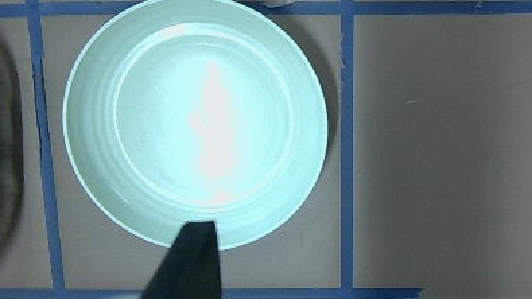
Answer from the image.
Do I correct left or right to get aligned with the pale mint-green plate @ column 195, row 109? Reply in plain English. The pale mint-green plate @ column 195, row 109 is positioned to the gripper's left.
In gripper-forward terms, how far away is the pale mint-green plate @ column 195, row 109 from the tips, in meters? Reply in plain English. The forward distance from the fingertips along the tool axis to the pale mint-green plate @ column 195, row 109 is 0.315 meters.
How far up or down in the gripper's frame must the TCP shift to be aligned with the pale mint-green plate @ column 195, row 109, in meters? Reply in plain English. The up/down offset of the pale mint-green plate @ column 195, row 109 from the tool axis, in the gripper frame, is 0.047 meters down.
